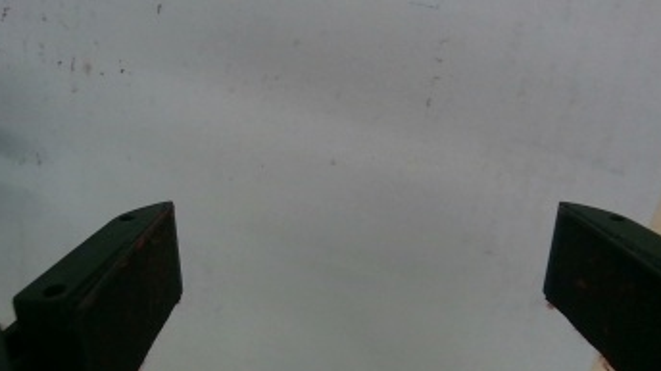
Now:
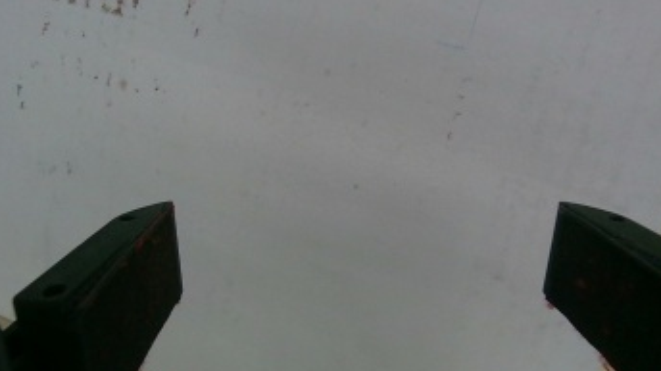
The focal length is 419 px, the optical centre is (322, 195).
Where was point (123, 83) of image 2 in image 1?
[88, 67]
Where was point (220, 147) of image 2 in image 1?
[190, 128]
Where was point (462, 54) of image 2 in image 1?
[437, 14]
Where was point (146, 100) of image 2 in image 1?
[113, 84]
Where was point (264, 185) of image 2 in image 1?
[238, 166]
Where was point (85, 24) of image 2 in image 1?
[45, 6]
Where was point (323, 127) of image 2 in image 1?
[296, 101]
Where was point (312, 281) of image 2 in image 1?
[293, 265]
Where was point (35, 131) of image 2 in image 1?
[2, 123]
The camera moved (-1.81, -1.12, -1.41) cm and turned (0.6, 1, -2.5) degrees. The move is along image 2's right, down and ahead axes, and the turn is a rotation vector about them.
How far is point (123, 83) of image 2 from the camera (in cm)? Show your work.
In image 1: (88, 67)
Lens distortion: small
Without the rotation = (88, 67) rotated by (-0.6, -1, 2.5) degrees = (85, 60)
Parallax in x = 85 - 123 = -38 px
Pixels from centre = 85 - 322 = -237 px
Depth = (focal length · move right - pixels from centre · move ahead) / parallax = (419 · (-1.81) - (-237) · (-1.41)) / (-38) = (-758.39 - 334.17) / (-38) = -1092.56 / (-38) = 28.8 cm
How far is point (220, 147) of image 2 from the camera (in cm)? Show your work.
In image 1: (190, 128)
Lens distortion: small
Without the rotation = (190, 128) rotated by (-0.6, -1, 2.5) degrees = (185, 126)
Parallax in x = 185 - 220 = -35 px
Pixels from centre = 185 - 322 = -137 px
Depth = (focal length · move right - pixels from centre · move ahead) / parallax = (419 · (-1.81) - (-137) · (-1.41)) / (-35) = (-758.39 - 193.17) / (-35) = -951.56 / (-35) = 27.2 cm
